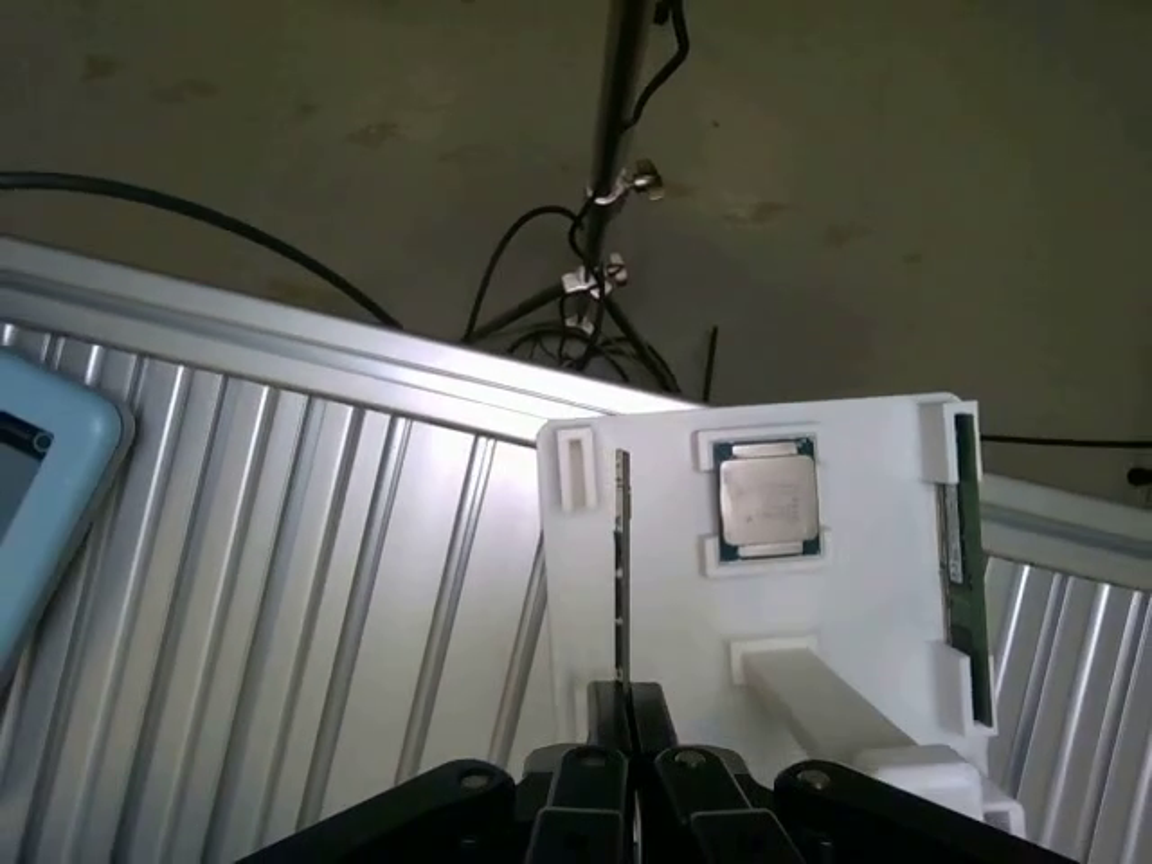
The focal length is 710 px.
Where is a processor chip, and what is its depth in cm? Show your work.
Location: (769, 503)
Edges: (764, 442), (771, 557)
Span in the image = sqrt((771 - 764)**2 + (557 - 442)**2) = 115 px
True span ~ 5.0 cm
Depth = focal length * true span / span in the image = 710 * 5.0 / 115 = 30.9 cm
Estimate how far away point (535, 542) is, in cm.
32.7
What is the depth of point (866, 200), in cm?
122.2
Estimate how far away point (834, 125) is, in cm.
122.4
